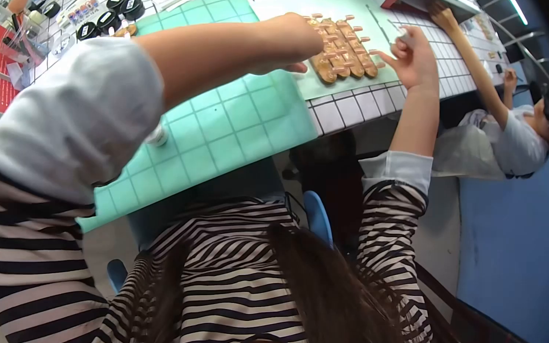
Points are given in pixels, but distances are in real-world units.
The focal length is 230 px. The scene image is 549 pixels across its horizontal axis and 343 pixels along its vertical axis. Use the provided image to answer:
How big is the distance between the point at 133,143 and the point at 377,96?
1.185ft

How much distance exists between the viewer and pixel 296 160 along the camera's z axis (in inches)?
35.52

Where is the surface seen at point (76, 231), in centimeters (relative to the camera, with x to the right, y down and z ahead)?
(-15.9, 4.5, 12.8)

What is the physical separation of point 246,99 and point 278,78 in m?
0.057

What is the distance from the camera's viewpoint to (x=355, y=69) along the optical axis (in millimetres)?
326

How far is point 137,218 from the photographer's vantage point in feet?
1.507

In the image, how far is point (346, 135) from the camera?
0.872 m

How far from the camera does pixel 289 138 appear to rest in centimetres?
31.0

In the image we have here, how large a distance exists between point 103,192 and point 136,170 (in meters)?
0.063

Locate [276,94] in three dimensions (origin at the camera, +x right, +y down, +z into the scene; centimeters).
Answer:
(0.5, -10.7, 30.7)

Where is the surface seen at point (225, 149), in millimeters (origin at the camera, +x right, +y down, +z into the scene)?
(-63, -30, 292)

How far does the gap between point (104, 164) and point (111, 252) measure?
1144mm

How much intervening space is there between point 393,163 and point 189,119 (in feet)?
0.974

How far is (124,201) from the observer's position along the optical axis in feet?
0.851

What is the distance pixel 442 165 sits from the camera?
0.700m

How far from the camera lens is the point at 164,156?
0.276m

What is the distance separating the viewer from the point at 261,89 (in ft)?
1.001
